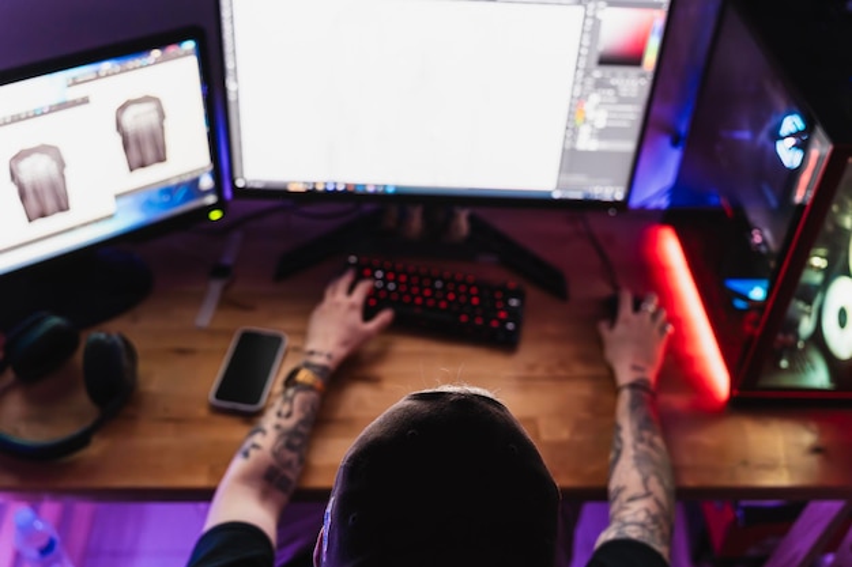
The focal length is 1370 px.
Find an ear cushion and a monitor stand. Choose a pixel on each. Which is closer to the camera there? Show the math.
Ear cushion: pixel (109, 369), depth ~ 190.5 cm
Monitor stand: pixel (395, 246), depth ~ 222.0 cm
Depths: 190.5 < 222.0
Closer to the camera: ear cushion
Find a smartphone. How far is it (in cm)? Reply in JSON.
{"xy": [248, 370], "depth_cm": 199.4}
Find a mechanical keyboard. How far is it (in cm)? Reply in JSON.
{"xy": [443, 301], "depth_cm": 209.5}
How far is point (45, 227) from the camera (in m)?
1.942
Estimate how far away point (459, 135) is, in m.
2.076
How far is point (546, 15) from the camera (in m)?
1.961
